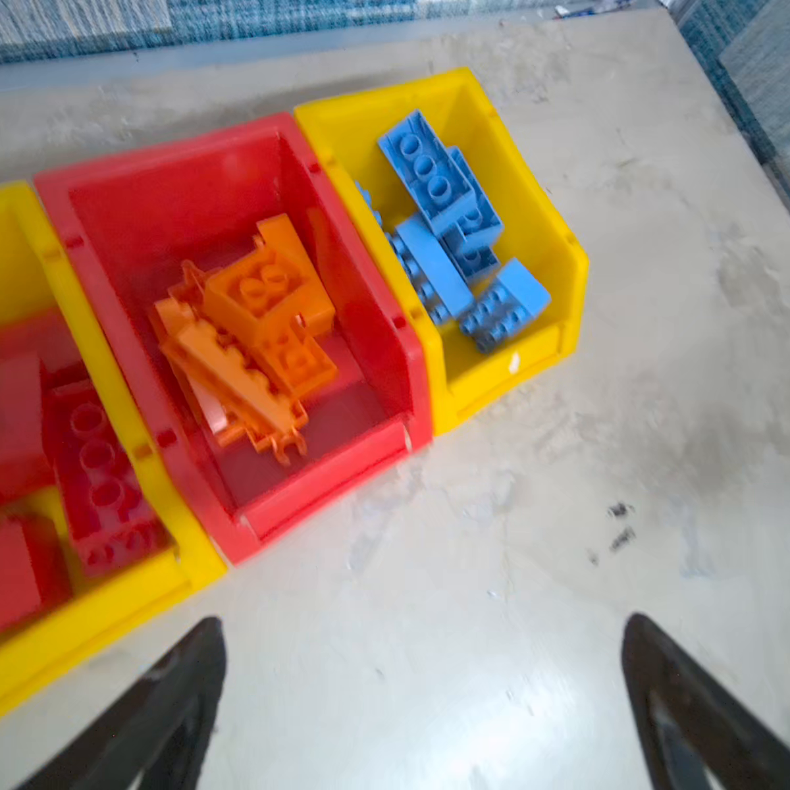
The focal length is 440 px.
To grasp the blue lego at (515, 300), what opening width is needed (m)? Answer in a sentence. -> A grasp on the blue lego at (515, 300) requires a jaw opening of about 0.031 meters.
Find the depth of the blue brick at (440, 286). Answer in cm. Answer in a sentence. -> The camera is separated from the blue brick at (440, 286) by 27.5 centimeters.
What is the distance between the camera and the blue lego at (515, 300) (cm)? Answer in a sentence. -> Along the camera's viewing axis, the blue lego at (515, 300) is 25.5 centimeters out.
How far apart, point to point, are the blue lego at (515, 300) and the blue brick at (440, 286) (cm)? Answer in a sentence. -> The distance of the blue lego at (515, 300) from the blue brick at (440, 286) is about 4.8 centimeters.
